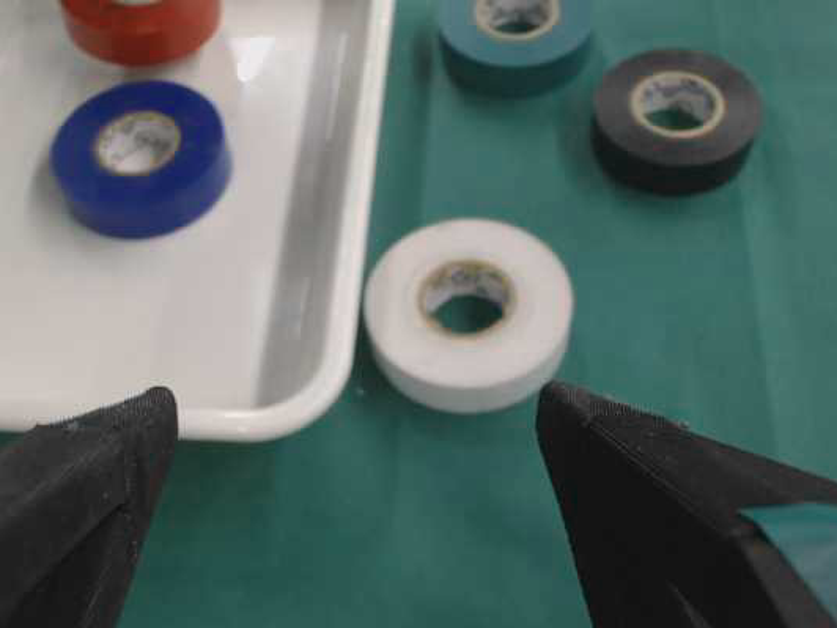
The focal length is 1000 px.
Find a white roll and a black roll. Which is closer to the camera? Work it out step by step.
White roll: at (482, 370), depth ≈ 35.0 cm
Black roll: at (660, 158), depth ≈ 39.6 cm
Depths: 35.0 < 39.6
Closer to the camera: white roll
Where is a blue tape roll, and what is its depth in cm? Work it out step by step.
Position in the image: (139, 158)
Endpoints: (63, 193), (222, 125)
Apparent span = √((222 - 63)² + (193 - 125)²) = 173 px
Real span ≈ 7.2 cm
Depth = focal length · real span / apparent span = 1000 · 7.2 / 173 = 41.6 cm
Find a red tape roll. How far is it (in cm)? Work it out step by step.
Position in the image: (125, 32)
Endpoints: (70, 33), (213, 33)
Apparent span = 213 - 70 = 143 px
Real span ≈ 6.5 cm
Depth = focal length · real span / apparent span = 1000 · 6.5 / 143 = 45.5 cm
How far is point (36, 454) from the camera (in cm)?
12.3
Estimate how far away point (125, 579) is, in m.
0.144
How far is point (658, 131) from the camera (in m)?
0.403
